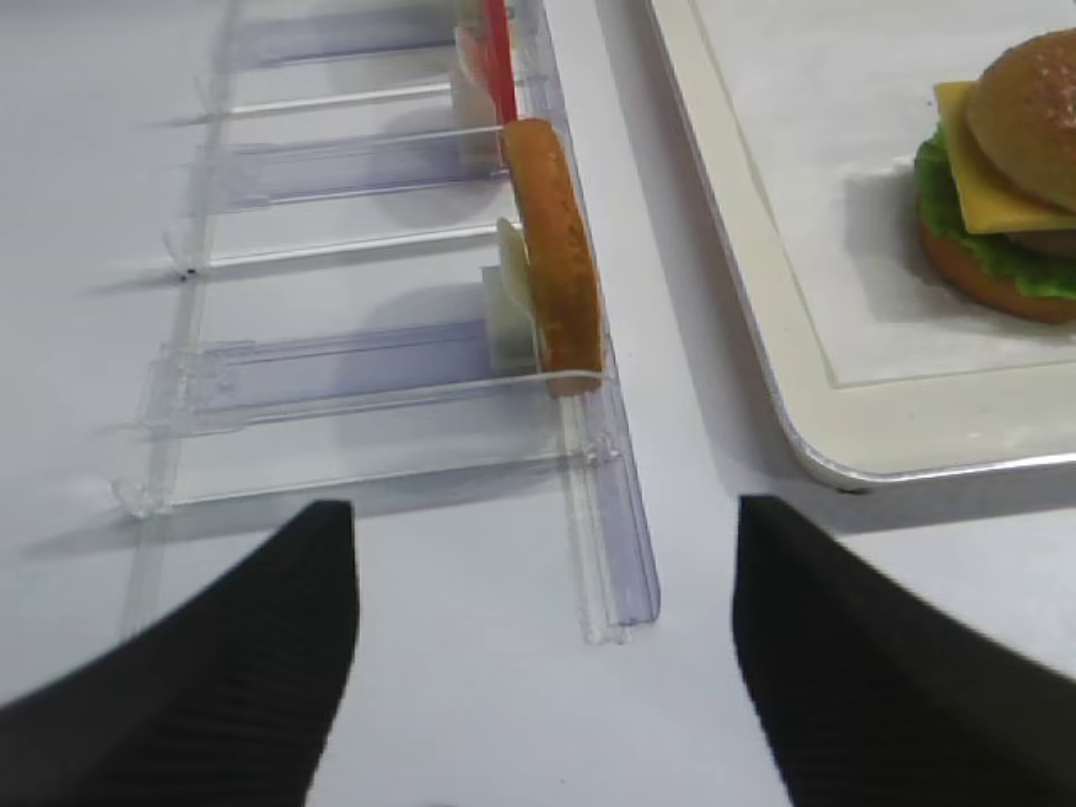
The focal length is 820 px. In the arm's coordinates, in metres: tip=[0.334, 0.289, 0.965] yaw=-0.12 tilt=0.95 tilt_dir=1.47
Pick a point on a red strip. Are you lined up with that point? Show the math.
Red strip: pixel (501, 83)
Where the gripper would land if it went straight down: (553, 736)
Gap right in the image ≈ -0.015 m
Gap up in the image ≈ 0.237 m
Image right, in the arm's axes = (cos(yaw), sin(yaw)) = (cos(-0.12), sin(-0.12)) = (0.993, -0.120)
Image up, in the arm's axes = (-sin(yaw), cos(yaw)) = (0.120, 0.993)
Move = gap right × image right + gap up × image up = -0.015 × (0.993, -0.120) + 0.237 × (0.120, 0.993) = (0.014, 0.237) m
Target = tip + move = (0.334, 0.289) + (0.014, 0.237) = (0.348, 0.526) m
Distance to move = √(0.014² + 0.237²) = 0.237 m
Lined up (within 0.02 m)? 0.237 ≥ 0.02, so no
